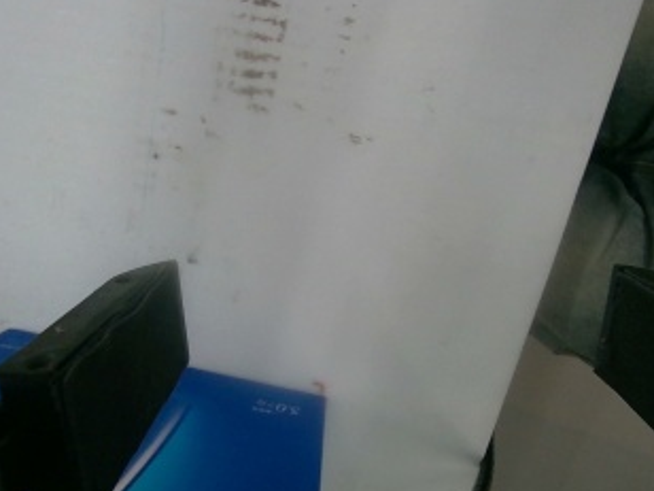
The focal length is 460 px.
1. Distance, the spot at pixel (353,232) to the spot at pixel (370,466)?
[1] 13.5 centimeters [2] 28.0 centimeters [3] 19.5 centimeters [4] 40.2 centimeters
[3]
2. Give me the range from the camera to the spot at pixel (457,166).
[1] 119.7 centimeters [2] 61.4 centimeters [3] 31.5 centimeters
[3]
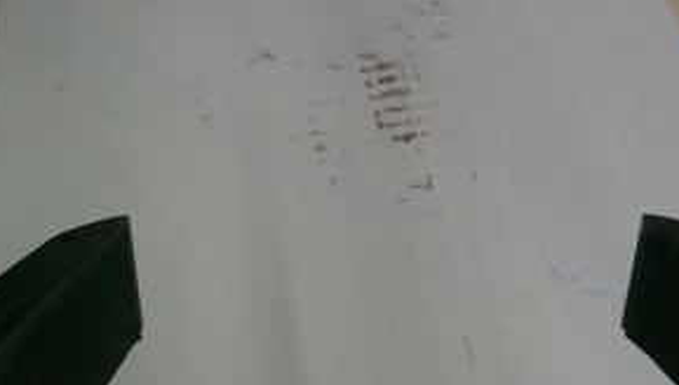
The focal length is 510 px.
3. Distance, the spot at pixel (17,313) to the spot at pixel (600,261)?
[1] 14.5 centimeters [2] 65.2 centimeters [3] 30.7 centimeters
[3]
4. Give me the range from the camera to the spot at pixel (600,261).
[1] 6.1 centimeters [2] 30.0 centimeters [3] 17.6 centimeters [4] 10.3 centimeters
[2]
